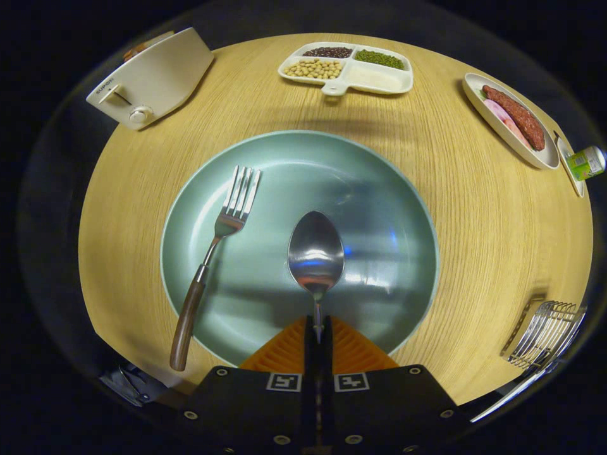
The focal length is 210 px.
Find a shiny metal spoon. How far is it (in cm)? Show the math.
Location: (315, 244)
Opposite edges: (298, 283), (343, 265)
Span in pixels = √((343 - 298)² + (283 - 265)²) = 48 px
True span ≈ 3.5 cm
Distance from the camera = focal length · true span / span in pixels = 210 · 3.5 / 48 = 15.3 cm
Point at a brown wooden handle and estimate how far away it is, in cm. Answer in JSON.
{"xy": [183, 332], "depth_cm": 11.7}
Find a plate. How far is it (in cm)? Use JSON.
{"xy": [327, 175], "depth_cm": 15.6}
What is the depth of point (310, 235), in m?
0.147
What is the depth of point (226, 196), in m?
0.156
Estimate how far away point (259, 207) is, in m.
0.160
